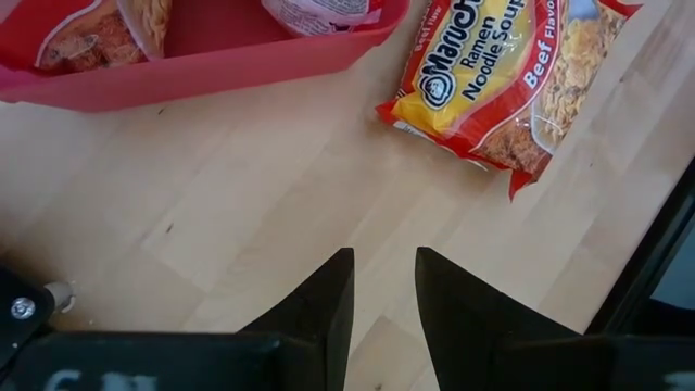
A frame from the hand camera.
From the viewpoint of this shot, is the spot at (47, 244) under 9 cm away?
(A) Yes
(B) No
=> B
Tell me the distance from the viewpoint to the loose red beef packet near (514, 82).
(A) 13.5 cm
(B) 9.4 cm
(C) 19.3 cm
=> C
Is the spot at (379, 298) less than 40 cm away from where the picture was taken?
(A) Yes
(B) No
=> A
What's the spatial distance between the loose red beef packet near (514, 82) and the spot at (430, 259)?
(A) 14.4 cm
(B) 23.9 cm
=> A
The spot at (658, 169) — depth?
(A) 44.8 cm
(B) 10.2 cm
(C) 16.7 cm
(D) 27.4 cm
=> D
In terms of distance to the camera, which is greater: the spot at (430, 259) or the spot at (570, 88)?
(A) the spot at (430, 259)
(B) the spot at (570, 88)
=> B
Tell me the distance between the spot at (613, 35) and the spot at (379, 298).
(A) 10.1 cm
(B) 2.3 cm
(C) 21.4 cm
(D) 4.8 cm
=> C
